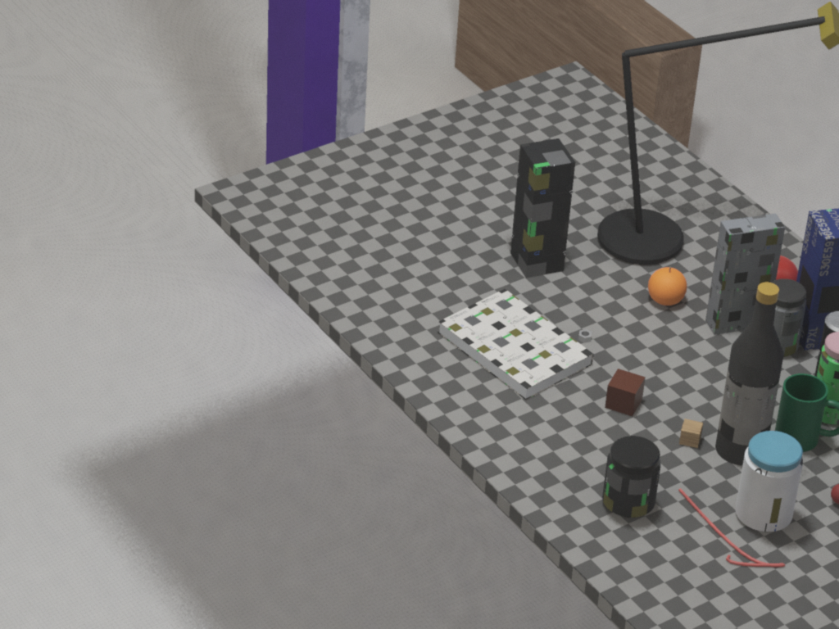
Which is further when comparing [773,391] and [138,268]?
[138,268]

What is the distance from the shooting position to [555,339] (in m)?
3.86

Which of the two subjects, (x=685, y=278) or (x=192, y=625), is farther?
(x=192, y=625)

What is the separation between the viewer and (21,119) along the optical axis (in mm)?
5745

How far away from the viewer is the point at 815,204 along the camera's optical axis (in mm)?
5639

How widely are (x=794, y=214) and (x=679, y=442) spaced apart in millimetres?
1985

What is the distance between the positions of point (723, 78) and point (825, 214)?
88.82 inches

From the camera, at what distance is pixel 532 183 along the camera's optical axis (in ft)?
12.84

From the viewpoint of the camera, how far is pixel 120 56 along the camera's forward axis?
5975 mm

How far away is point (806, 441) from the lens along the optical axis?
12.157 ft

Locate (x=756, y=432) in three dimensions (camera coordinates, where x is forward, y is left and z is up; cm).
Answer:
(364.8, -49.2, -17.2)

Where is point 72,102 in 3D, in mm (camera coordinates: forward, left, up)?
(5811, 807, 492)

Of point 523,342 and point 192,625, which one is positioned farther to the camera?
point 192,625

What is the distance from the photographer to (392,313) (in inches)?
154.72

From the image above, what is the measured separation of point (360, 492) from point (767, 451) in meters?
1.43

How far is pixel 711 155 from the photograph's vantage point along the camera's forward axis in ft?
18.94

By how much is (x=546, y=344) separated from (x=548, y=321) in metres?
0.06
